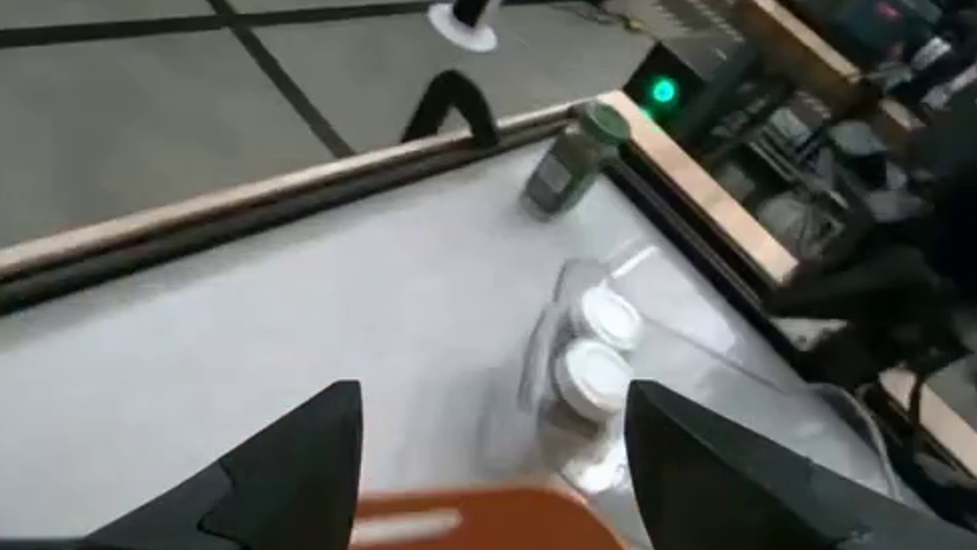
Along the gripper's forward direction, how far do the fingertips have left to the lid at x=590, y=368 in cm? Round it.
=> Approx. 23 cm.
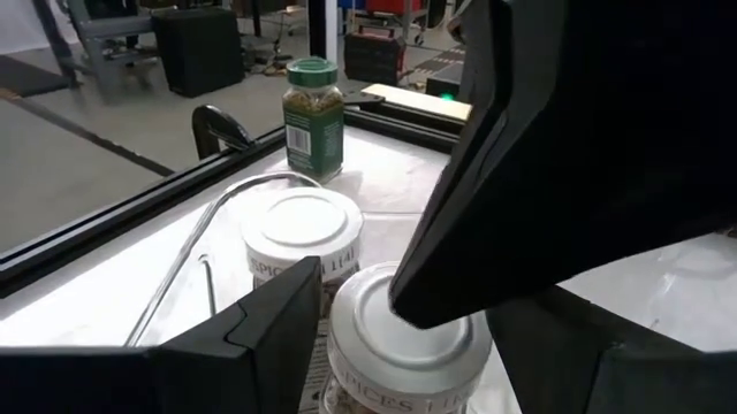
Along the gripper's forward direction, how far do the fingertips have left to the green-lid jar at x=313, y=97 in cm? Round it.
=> Approx. 24 cm.
